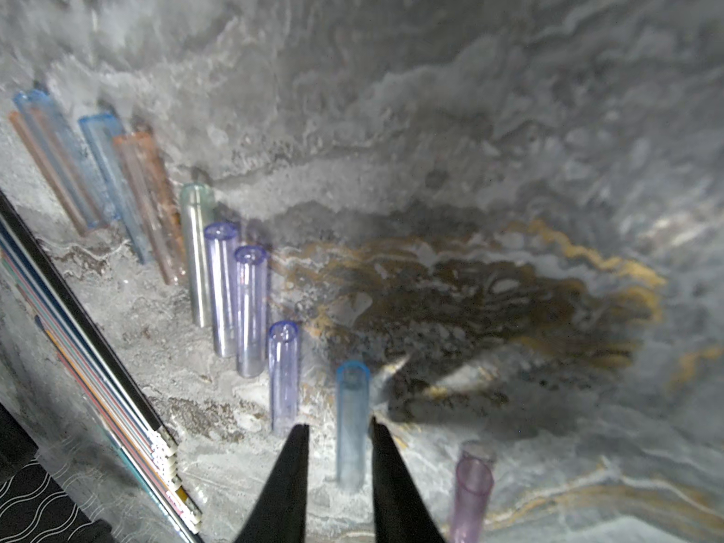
Input: How far is it from the point at (229, 312) over to the point at (229, 198)?
A. 5.0 cm
B. 3.3 cm
Output: B. 3.3 cm
Input: The point at (252, 255) is how far from the camera?
A. 16.4 cm
B. 9.0 cm
C. 29.7 cm
Output: B. 9.0 cm
Input: Could you work out the distance between the point at (37, 84) and the point at (311, 137)?
A. 25.8 cm
B. 17.4 cm
C. 11.7 cm
Output: C. 11.7 cm
Input: distance camera the point at (37, 84)
A. 6.0 cm
B. 10.6 cm
Output: B. 10.6 cm
Input: Would you say the point at (229, 312) lies more than 5 cm from where the camera is?
A. Yes
B. No
Output: A. Yes
Input: If I'm looking through this camera, how far away is the point at (507, 402)?
A. 8.2 cm
B. 30.2 cm
C. 15.8 cm
Output: A. 8.2 cm
Input: Please give distance of the point at (95, 420) from the point at (252, 255).
A. 29.2 cm
B. 133.7 cm
C. 62.4 cm
D. 13.6 cm
Output: A. 29.2 cm
Input: How far does the camera sit from the point at (229, 198)?
A. 2.2 cm
B. 9.1 cm
C. 4.5 cm
Output: B. 9.1 cm
